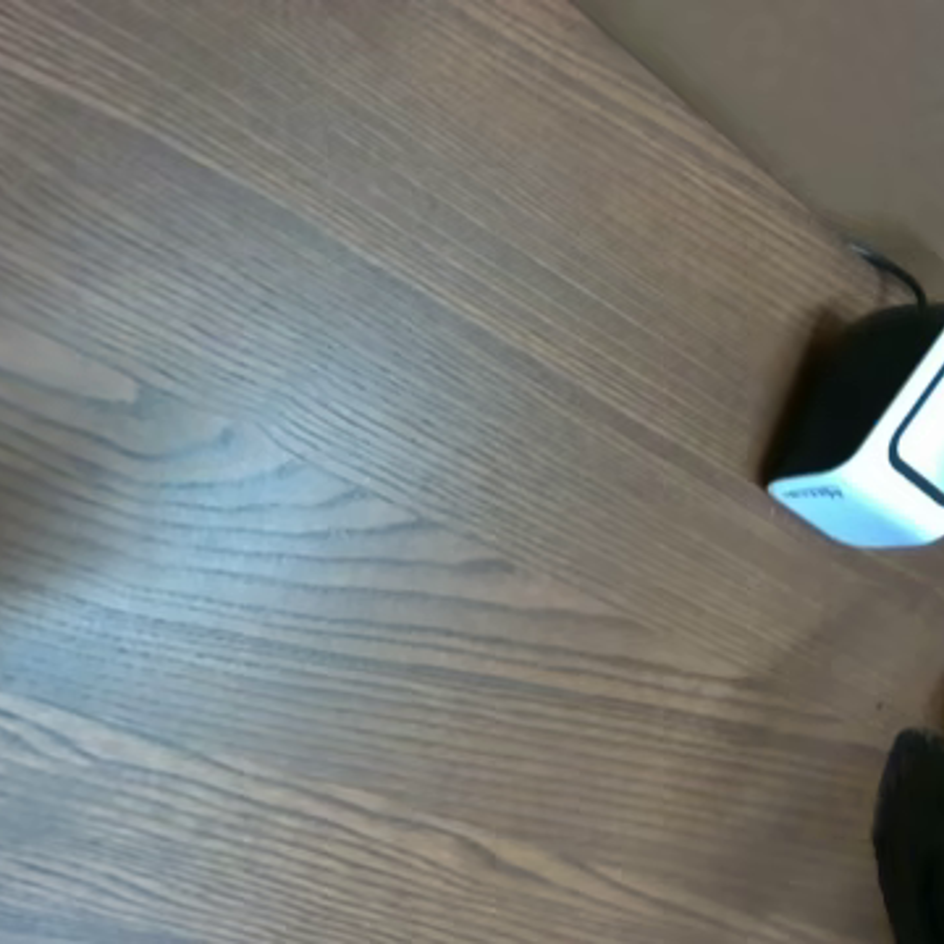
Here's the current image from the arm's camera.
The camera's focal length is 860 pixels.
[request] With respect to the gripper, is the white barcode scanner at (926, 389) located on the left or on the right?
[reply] right
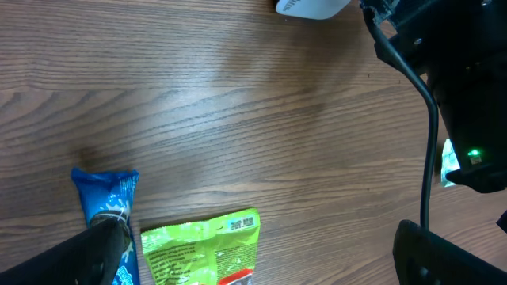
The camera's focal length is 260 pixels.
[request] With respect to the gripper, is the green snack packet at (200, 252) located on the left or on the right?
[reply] left
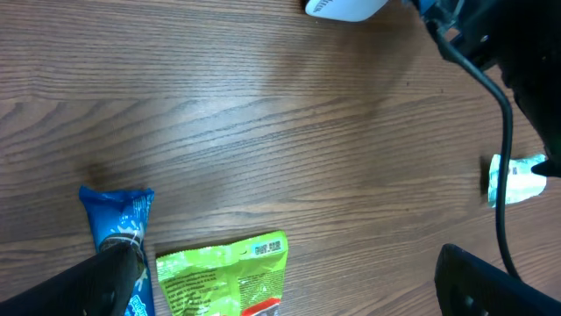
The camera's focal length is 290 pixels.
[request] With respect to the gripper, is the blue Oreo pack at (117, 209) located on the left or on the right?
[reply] left
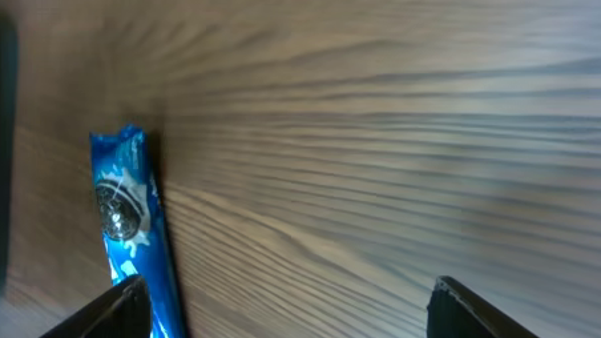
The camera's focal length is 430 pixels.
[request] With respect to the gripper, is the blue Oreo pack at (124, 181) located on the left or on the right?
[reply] left
